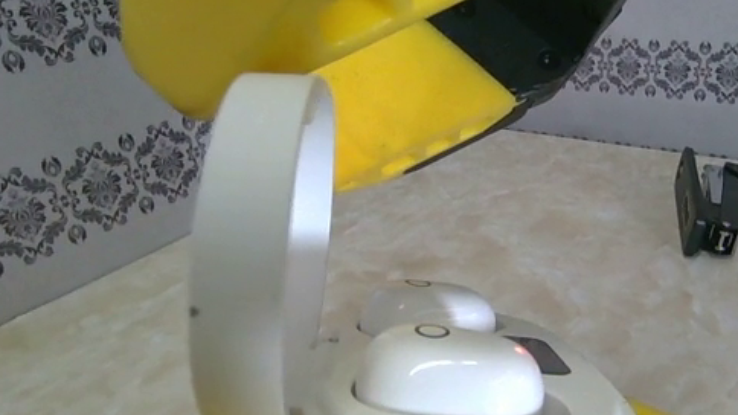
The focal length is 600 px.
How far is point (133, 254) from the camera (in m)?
0.506
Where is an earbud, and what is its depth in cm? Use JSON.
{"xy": [438, 371], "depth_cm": 6.2}
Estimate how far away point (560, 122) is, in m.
0.832
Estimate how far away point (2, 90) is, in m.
0.406
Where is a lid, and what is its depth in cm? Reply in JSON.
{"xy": [261, 226], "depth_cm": 5.0}
